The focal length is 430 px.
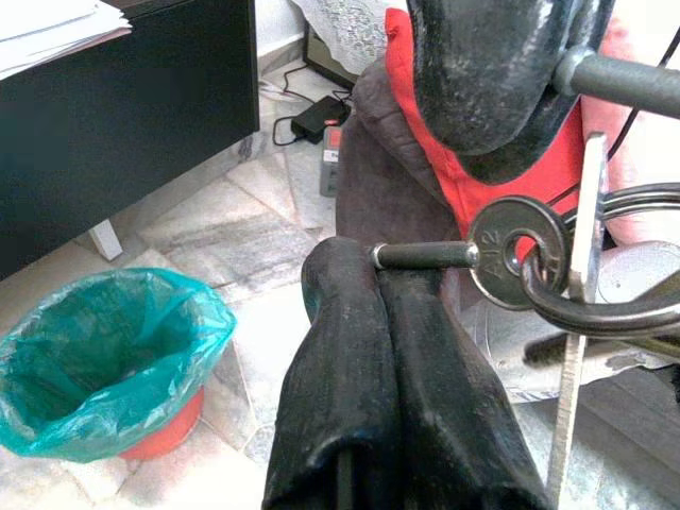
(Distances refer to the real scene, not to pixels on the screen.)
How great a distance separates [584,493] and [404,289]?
3.037 feet

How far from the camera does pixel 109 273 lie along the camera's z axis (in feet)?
2.157

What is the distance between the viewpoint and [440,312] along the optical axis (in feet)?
0.241

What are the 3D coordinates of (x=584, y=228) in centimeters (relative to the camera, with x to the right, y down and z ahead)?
(3.9, -0.4, 6.7)

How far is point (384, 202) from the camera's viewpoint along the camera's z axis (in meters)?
0.678

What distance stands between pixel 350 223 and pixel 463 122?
0.711 m

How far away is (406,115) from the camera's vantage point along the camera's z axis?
1.699 ft

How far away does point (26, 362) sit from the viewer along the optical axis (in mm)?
574

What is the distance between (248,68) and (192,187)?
38.5 cm

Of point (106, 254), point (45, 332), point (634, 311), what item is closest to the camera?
point (634, 311)

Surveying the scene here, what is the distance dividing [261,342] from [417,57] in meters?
0.856

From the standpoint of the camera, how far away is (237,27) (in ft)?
2.492

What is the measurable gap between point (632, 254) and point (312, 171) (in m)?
0.976

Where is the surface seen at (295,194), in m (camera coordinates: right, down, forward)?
(-0.124, -0.165, 1.132)

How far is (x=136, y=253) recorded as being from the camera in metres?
0.966

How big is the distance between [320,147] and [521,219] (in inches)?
48.39

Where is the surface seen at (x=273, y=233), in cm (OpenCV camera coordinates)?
(-17.0, -5.8, 104.7)

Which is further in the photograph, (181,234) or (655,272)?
(181,234)

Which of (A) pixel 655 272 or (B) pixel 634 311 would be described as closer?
(B) pixel 634 311

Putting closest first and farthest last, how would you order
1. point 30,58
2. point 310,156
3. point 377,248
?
point 377,248, point 30,58, point 310,156

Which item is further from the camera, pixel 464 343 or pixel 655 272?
pixel 655 272

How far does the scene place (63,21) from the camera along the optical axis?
0.490 meters

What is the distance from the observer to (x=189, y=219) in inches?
40.99
